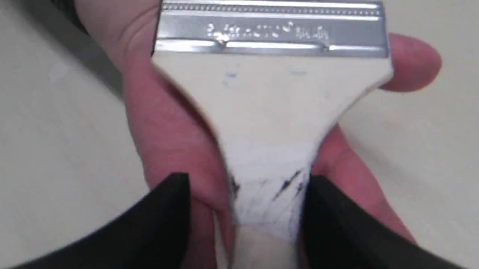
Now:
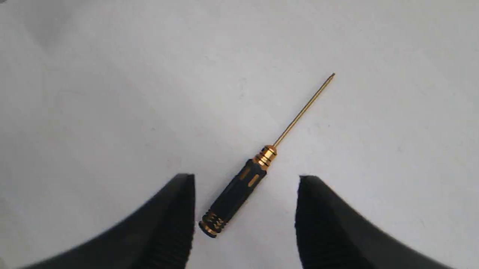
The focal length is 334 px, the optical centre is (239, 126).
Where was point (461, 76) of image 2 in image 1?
out of view
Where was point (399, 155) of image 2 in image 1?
out of view
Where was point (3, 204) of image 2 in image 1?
out of view
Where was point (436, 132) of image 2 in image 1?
out of view
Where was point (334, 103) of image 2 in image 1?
out of view
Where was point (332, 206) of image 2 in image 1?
on the gripper
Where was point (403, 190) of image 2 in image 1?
out of view
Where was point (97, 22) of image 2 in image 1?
out of view
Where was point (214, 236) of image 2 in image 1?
out of view
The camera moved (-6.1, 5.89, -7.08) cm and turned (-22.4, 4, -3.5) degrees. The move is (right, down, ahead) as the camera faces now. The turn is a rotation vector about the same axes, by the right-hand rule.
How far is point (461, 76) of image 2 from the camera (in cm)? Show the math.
Match in image 1: out of view, so can't triangulate
Estimated depth ≈ 28.5 cm
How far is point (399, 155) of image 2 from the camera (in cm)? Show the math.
Match in image 1: out of view, so can't triangulate
Estimated depth ≈ 27.8 cm
